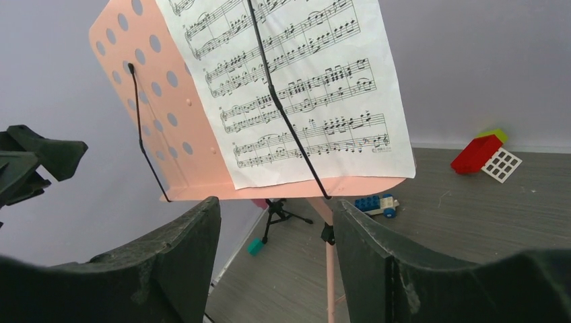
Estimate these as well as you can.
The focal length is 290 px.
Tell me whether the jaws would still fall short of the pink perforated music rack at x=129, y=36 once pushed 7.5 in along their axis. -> yes
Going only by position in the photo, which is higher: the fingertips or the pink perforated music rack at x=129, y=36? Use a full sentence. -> The pink perforated music rack at x=129, y=36 is higher in the photo.
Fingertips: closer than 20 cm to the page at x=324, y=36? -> yes
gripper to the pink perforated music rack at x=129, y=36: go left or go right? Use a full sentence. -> The side of the gripper that the pink perforated music rack at x=129, y=36 is on is the left.
